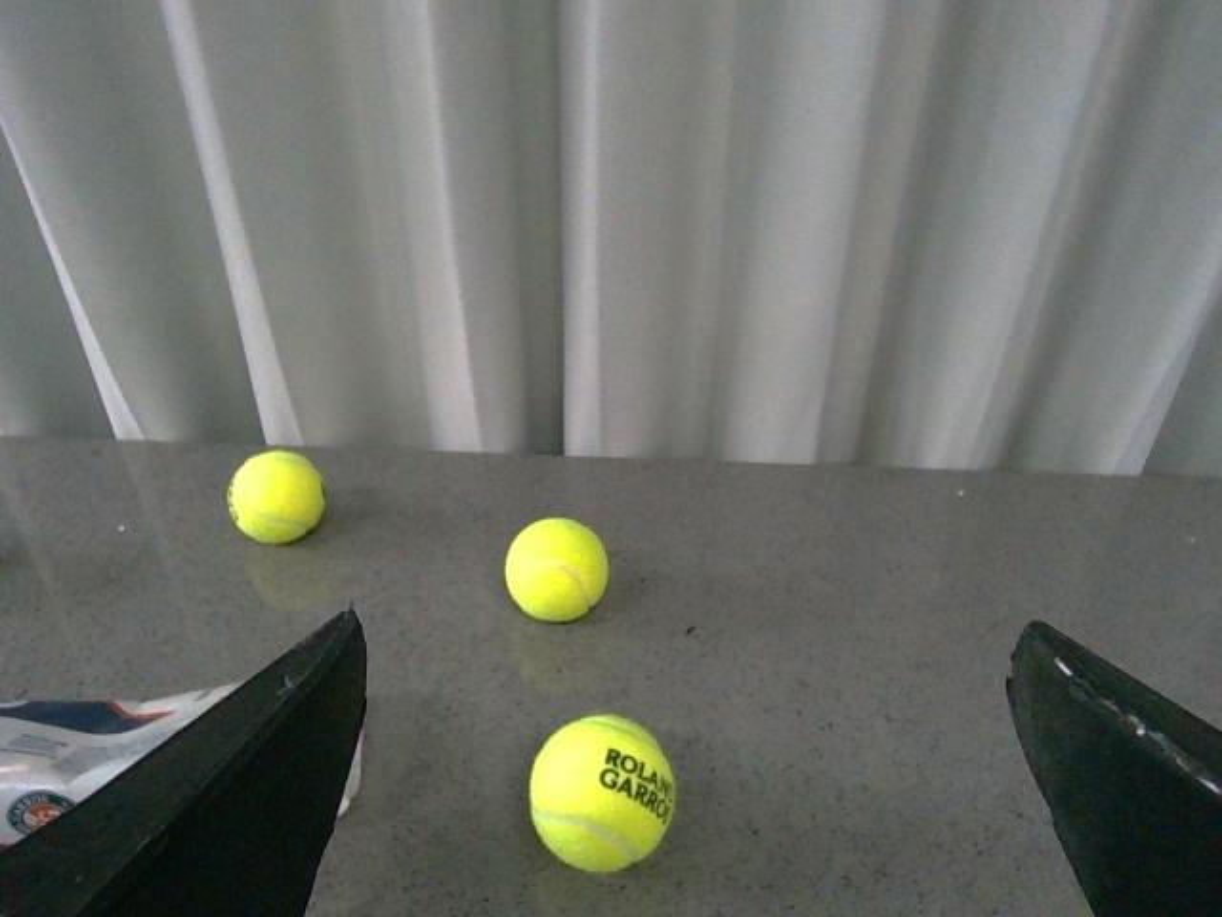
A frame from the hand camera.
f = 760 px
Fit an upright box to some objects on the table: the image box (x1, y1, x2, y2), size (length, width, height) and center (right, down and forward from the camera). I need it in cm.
1. yellow tennis ball: [529, 714, 676, 873]; [5.8, 5.3, 6.6]; [-0.4, 16.4, 34.7] cm

